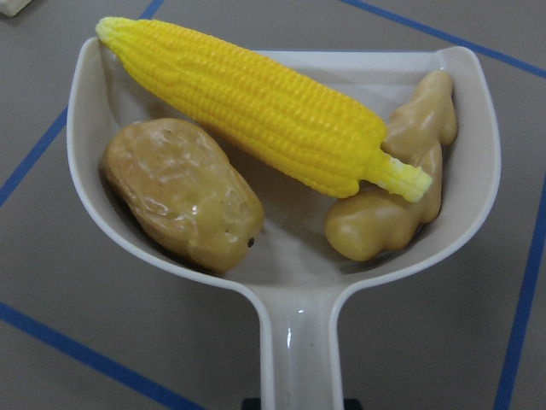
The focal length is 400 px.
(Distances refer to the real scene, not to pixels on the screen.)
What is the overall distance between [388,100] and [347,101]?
65 mm

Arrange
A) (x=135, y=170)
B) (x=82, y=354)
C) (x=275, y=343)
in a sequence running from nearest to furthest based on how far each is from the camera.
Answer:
(x=275, y=343)
(x=135, y=170)
(x=82, y=354)

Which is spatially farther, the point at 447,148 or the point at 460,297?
the point at 460,297

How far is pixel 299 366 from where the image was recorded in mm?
147

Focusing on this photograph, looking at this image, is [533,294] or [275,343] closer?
[275,343]

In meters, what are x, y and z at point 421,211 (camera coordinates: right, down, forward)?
(0.076, 0.002, 0.203)

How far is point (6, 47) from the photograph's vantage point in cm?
35.4

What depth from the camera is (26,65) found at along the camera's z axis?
347 mm

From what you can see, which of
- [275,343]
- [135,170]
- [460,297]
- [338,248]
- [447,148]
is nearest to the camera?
[275,343]

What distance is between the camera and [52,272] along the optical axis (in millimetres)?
278

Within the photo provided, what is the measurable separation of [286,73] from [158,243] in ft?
0.348

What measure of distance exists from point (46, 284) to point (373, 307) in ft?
0.750

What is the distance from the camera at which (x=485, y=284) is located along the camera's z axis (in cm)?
29.1

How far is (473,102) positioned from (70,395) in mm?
302

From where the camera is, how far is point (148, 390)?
252 millimetres

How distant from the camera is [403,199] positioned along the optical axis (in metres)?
0.201

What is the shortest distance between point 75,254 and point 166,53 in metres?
0.162

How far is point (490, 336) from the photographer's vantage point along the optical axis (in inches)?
10.89

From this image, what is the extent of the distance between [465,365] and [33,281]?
303 millimetres

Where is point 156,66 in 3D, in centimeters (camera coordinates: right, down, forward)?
(-6.2, -7.4, 21.0)

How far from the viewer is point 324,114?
0.636 ft

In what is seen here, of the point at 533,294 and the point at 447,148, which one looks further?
the point at 533,294

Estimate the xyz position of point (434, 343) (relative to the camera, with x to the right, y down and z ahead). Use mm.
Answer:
(111, 94, 273)
